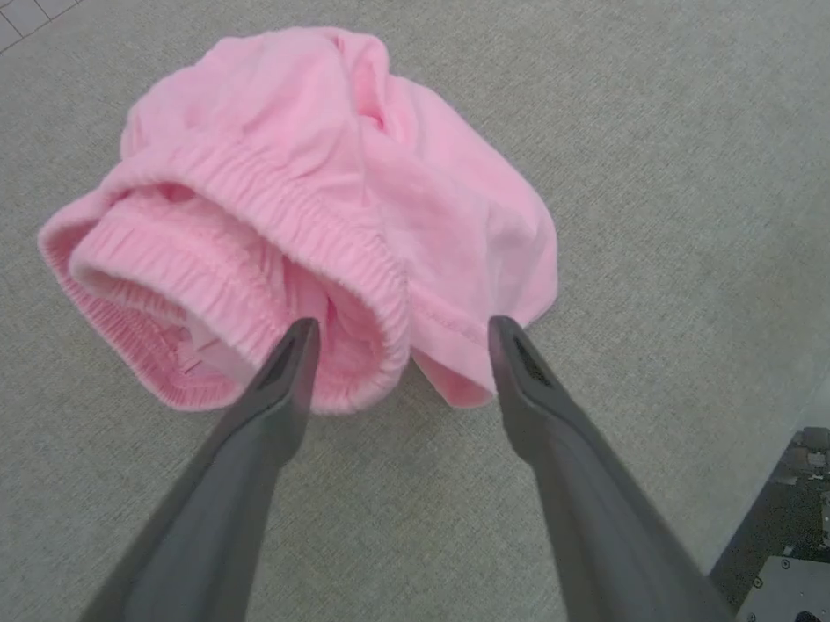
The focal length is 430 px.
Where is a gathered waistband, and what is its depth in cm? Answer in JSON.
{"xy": [284, 218], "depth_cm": 10.0}
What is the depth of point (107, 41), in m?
0.253
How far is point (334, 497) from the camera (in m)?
0.174
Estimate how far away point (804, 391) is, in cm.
20.9
